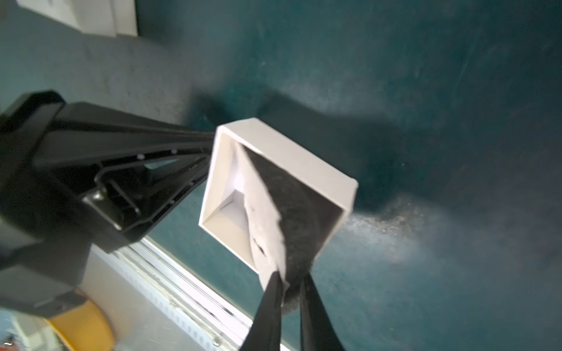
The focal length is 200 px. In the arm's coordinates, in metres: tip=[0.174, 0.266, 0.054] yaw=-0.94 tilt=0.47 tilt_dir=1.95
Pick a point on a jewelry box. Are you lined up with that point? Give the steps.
Jewelry box: at (289, 152)
Going straight down, the gripper lands at: (316, 231)
Error right in the image ≈ -0.013 m
Error up in the image ≈ 0.053 m
Image right, in the arm's axes = (cos(yaw), sin(yaw)) = (cos(-0.94), sin(-0.94)) = (0.590, -0.808)
Image up, in the arm's axes = (-sin(yaw), cos(yaw)) = (0.808, 0.590)
Move = error right × image right + error up × image up = -0.013 × (0.590, -0.808) + 0.053 × (0.808, 0.590) = (0.035, 0.042) m
Goal = tip + move = (0.174, 0.266) + (0.035, 0.042) = (0.209, 0.308) m
Length of the move = √(0.035² + 0.042²) = 0.055 m
Lined up (within 0.02 m)? 0.055 ≥ 0.02, so no
